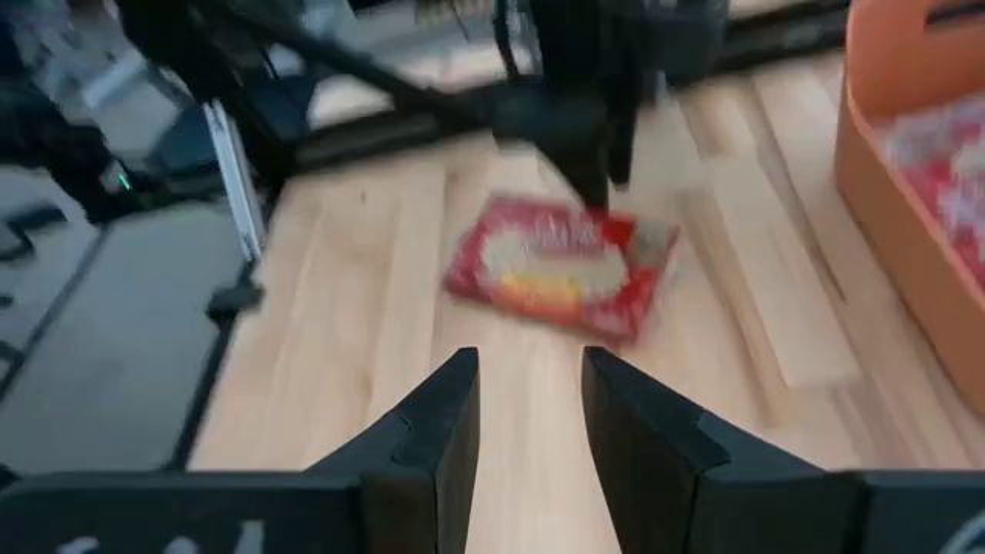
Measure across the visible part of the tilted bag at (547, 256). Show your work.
True size ~ 15.9 cm
Edges: (464, 234), (656, 287)
Size in pixels = sqrt((656 - 464)**2 + (287 - 234)**2) = 199 px
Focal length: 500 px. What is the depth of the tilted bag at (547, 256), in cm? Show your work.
Distance = focal length * true size / size in pixels = 500 * 15.9 / 199 = 39.9 cm
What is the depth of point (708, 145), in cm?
42.3
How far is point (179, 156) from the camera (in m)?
0.595
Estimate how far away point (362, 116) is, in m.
0.569
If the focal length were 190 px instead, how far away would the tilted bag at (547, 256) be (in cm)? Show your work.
Distance = focal length * true size / size in pixels = 190 * 15.9 / 199 = 15.2 cm
